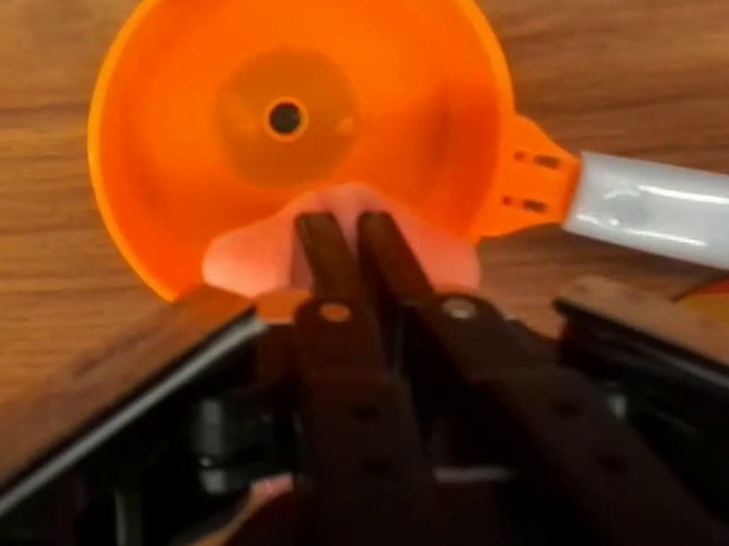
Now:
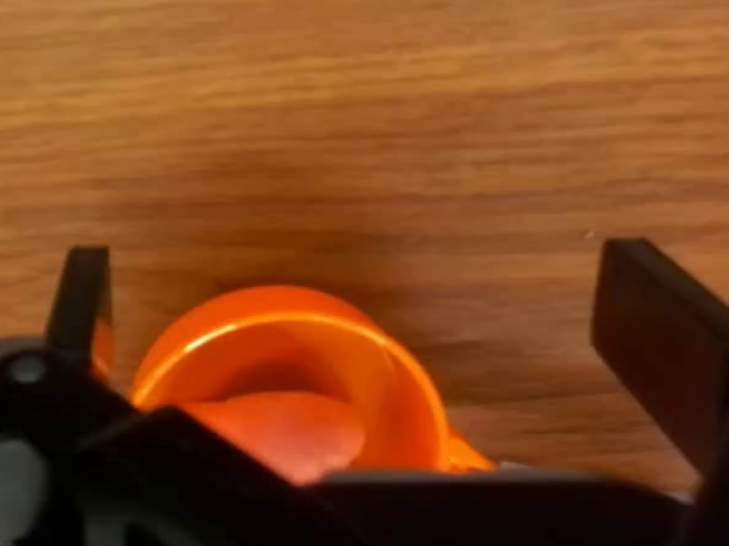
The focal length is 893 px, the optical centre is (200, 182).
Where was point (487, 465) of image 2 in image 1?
[557, 166]
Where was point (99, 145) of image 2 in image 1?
out of view
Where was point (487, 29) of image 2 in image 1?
out of view
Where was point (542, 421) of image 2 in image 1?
[624, 139]
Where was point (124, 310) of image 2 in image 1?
[109, 9]
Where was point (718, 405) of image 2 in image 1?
on the gripper
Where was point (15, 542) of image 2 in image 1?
on the gripper
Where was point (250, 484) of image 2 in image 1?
on the gripper
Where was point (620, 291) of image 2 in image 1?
on the gripper
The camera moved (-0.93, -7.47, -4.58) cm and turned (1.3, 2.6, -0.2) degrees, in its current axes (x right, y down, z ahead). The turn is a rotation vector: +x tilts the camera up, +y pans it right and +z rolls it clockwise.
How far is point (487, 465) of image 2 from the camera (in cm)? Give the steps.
Same point in image 1: (557, 166)
Lens distortion: small
Without the rotation = (557, 166) rotated by (-1.3, -2.6, 0.2) degrees = (511, 188)
Shift in y = 188 - 465 = -277 px
Pixels from centre = 188 - 182 = 6 px
Depth = (focal length × move down - pixels from centre × move ahead) / shift = (893 × (-7.47) - 6 × (-4.58)) / (-277) = (-6670.71 - (-27.48)) / (-277) = -6643.23 / (-277) = 24.0 cm
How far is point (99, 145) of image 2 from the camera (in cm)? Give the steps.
Same point in image 1: out of view, so can't triangulate
Depth ≈ 24.9 cm
